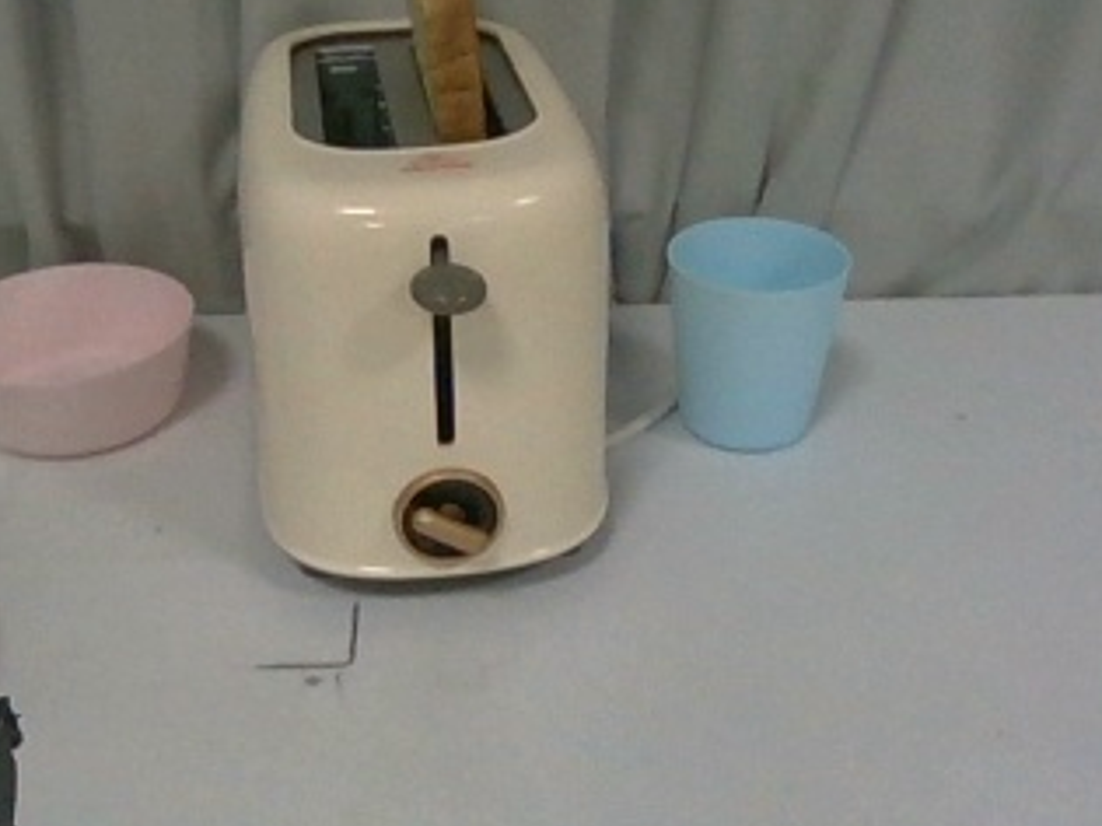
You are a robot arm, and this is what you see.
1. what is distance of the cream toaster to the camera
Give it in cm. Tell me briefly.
Around 43.8 centimetres.
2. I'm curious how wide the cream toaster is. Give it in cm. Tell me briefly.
My estimate is 12.2 centimetres.
